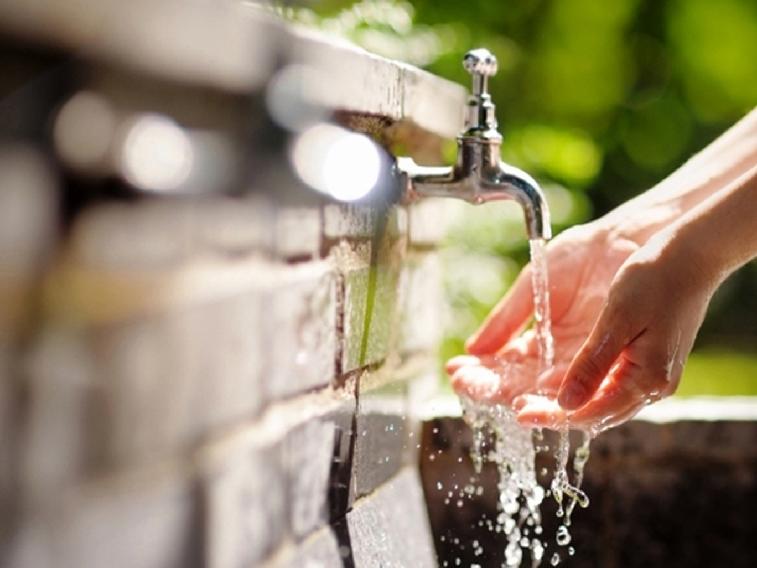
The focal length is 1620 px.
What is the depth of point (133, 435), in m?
0.661
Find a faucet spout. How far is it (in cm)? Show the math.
Location: (480, 160)
Edge pixels: (465, 55), (529, 238)
Apparent span = √((529 - 465)² + (238 - 55)²) = 194 px
True span ≈ 11.5 cm
Distance from the camera = focal length · true span / apparent span = 1620 · 11.5 / 194 = 96.0 cm
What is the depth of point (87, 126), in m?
0.635
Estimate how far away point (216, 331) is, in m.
0.723
